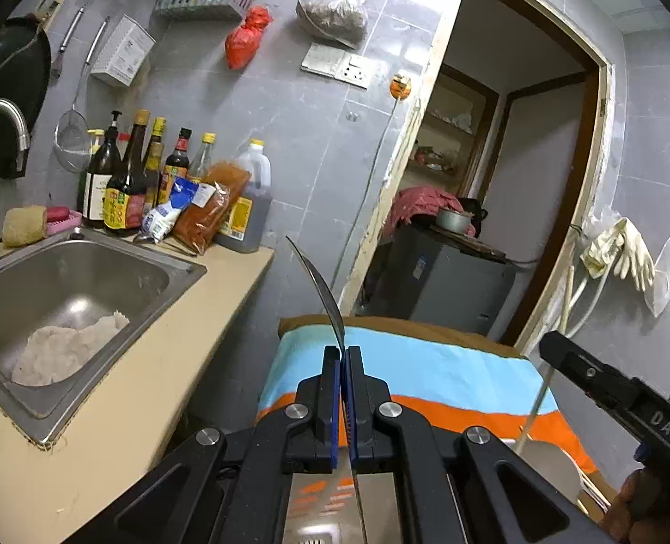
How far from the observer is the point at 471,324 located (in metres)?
1.24

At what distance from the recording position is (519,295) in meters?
1.16

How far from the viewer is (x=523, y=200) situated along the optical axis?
1283 mm

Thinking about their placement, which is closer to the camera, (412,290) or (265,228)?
(265,228)

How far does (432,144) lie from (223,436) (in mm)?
2191

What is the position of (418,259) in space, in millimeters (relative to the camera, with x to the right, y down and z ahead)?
(377, -59, 1251)

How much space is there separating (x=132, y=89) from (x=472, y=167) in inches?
78.87

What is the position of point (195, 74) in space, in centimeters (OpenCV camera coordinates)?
(-36.5, -52.0, 54.3)

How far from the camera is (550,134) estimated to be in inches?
42.43

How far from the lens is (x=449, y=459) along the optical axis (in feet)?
0.19

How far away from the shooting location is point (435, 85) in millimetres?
1722

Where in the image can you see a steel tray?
(340, 510)

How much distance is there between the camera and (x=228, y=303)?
40.6 centimetres

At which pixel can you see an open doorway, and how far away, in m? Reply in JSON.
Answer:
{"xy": [506, 182], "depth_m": 1.471}

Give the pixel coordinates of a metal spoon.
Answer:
(319, 286)

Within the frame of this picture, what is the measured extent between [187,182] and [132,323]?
41.1cm

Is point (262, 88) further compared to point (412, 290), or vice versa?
point (412, 290)

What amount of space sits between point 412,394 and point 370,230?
0.47 metres

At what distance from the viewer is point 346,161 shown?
2.130ft
